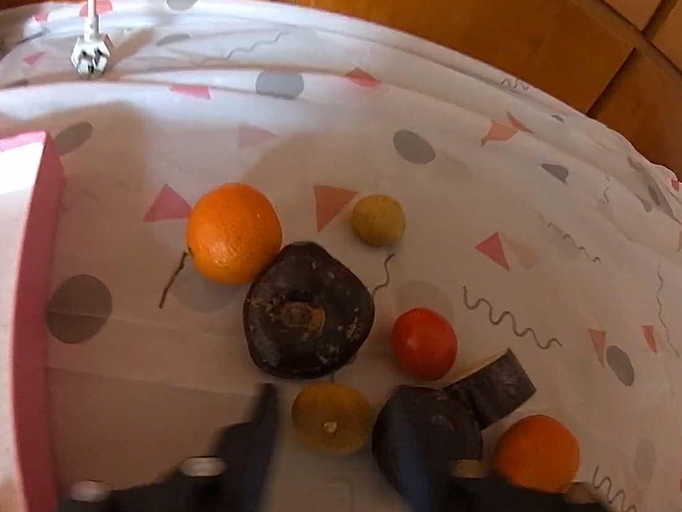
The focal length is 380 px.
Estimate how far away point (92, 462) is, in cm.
10.6
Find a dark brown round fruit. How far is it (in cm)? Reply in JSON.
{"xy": [306, 319], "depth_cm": 13.4}
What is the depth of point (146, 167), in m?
0.176
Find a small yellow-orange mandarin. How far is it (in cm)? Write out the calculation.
Position in the image: (331, 418)
Edge pixels: (292, 407), (370, 429)
Apparent span = √((370 - 292)² + (429 - 407)²) = 81 px
Physical span ≈ 2.8 cm
Depth = focal length × physical span / apparent span = 380 × 2.8 / 81 = 13.1 cm
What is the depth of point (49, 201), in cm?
13.6
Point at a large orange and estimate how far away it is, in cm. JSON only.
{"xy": [235, 232], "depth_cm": 13.4}
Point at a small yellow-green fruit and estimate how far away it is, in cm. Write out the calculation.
Position in the image: (377, 220)
Edge pixels: (349, 221), (405, 221)
Apparent span = 405 - 349 = 56 px
Physical span ≈ 2.8 cm
Depth = focal length × physical span / apparent span = 380 × 2.8 / 56 = 19.0 cm
